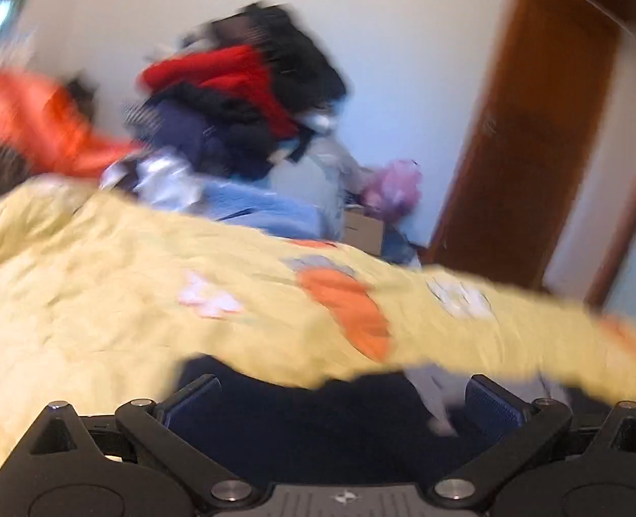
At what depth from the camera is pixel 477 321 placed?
1.462 ft

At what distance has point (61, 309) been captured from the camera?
0.870 feet

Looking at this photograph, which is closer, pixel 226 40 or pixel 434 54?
pixel 226 40

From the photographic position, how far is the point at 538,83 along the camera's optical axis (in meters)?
1.853

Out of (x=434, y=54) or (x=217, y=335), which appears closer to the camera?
(x=217, y=335)

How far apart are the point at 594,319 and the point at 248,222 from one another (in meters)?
0.648

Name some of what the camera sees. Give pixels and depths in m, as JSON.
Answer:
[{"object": "navy sleeve", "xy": [319, 432], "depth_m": 0.234}, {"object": "brown door", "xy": [543, 152], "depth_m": 2.014}]

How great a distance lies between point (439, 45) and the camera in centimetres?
182.7

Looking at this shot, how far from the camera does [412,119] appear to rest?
2.013 m

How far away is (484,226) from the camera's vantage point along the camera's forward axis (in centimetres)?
219.9

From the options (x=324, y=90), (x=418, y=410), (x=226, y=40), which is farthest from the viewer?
(x=324, y=90)

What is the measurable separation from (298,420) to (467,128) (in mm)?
2164

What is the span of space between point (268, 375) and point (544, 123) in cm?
238.2

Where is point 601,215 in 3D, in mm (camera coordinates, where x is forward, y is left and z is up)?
(1876, -1745, 304)

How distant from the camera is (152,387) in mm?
235

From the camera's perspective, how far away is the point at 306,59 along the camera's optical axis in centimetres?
158.8

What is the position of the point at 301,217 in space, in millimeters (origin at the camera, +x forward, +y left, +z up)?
(679, 29, 74)

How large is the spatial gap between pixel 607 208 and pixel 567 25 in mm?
1200
